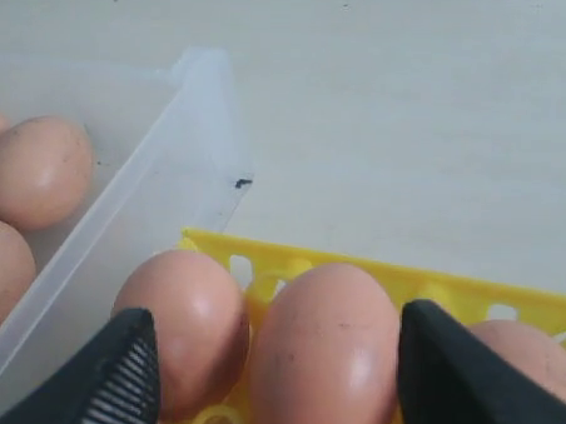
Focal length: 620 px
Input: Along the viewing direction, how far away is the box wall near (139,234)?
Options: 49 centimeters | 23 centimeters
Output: 23 centimeters
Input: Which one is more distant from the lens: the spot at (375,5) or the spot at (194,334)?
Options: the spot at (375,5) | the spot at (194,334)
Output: the spot at (375,5)
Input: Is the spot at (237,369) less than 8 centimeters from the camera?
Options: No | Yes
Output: No
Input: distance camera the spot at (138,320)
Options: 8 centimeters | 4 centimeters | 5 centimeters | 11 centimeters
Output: 11 centimeters
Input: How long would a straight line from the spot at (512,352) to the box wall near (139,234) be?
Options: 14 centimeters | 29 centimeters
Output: 14 centimeters
